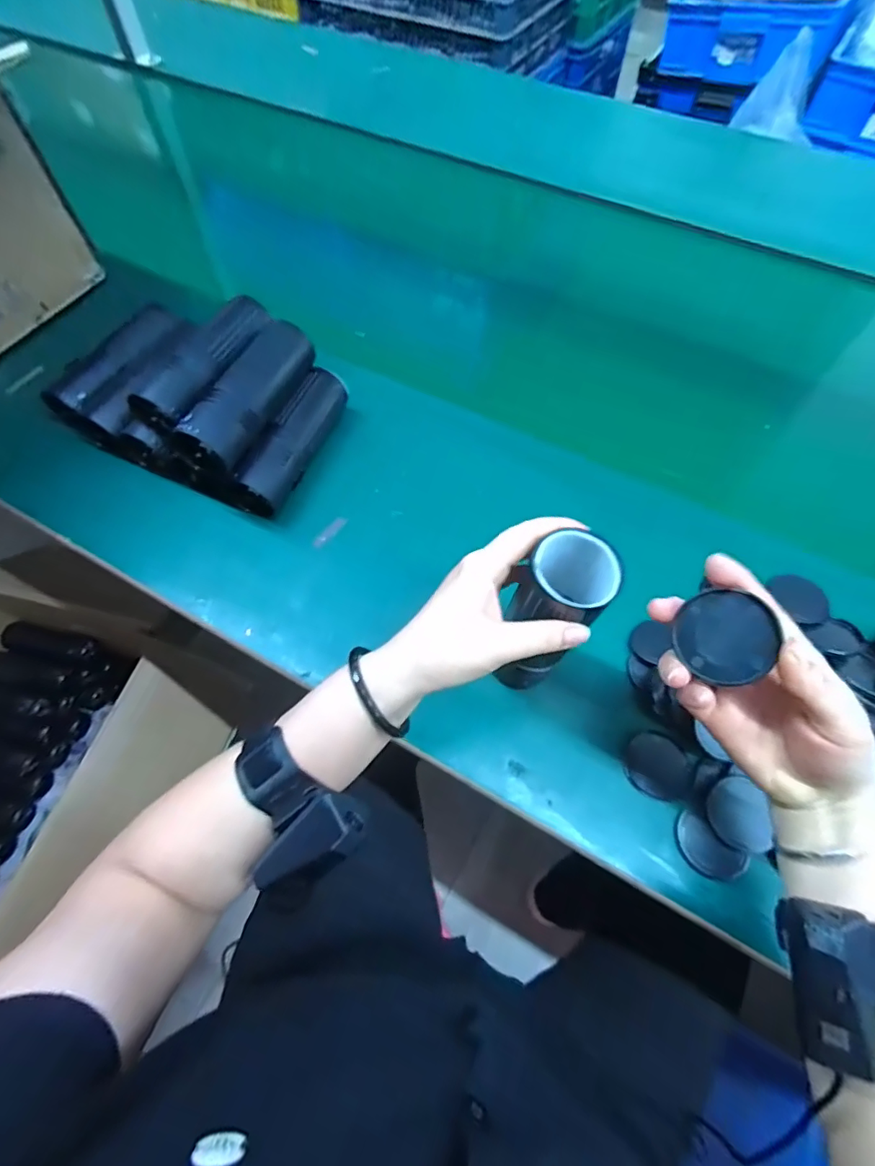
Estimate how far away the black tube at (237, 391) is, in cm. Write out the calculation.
Edge pixels: (299, 329), (192, 463)
Actual size ≈ 16.0 cm
Apparent size = √((299 − 192)² + (463 − 329)²) = 171 px
Focal length ≈ 520 px
Distance = focal length × actual size / apparent size = 520 × 16.0 / 171 = 48.7 cm
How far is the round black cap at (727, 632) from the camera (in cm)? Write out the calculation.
Edge pixels: (671, 638), (783, 639)
Actual size ≈ 5.9 cm
Apparent size = √((783 − 671)² + (639 − 638)²) = 112 px
Distance = focal length × actual size / apparent size = 520 × 5.9 / 112 = 27.4 cm
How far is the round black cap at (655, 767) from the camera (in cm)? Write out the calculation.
Edge pixels: (624, 767), (695, 767)
Actual size ≈ 5.5 cm
Apparent size = 695 − 624 = 71 px
Distance = focal length × actual size / apparent size = 520 × 5.5 / 71 = 40.3 cm
